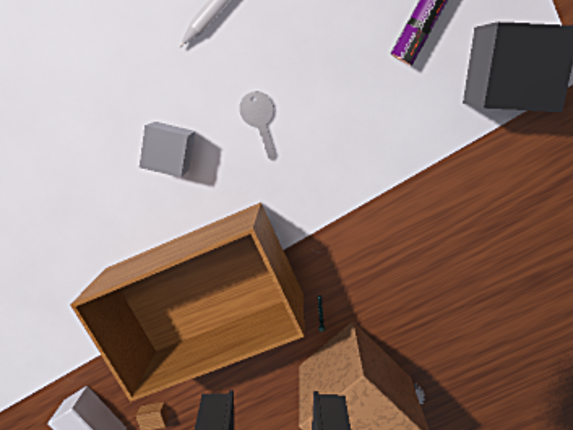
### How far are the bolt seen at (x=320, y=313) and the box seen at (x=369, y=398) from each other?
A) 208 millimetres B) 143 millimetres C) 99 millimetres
C)

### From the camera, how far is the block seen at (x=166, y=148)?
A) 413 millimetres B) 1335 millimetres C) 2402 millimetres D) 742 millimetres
A)

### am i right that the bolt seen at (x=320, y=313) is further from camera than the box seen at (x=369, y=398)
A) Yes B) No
A)

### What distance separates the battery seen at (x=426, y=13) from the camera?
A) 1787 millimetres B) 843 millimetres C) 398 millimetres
C)

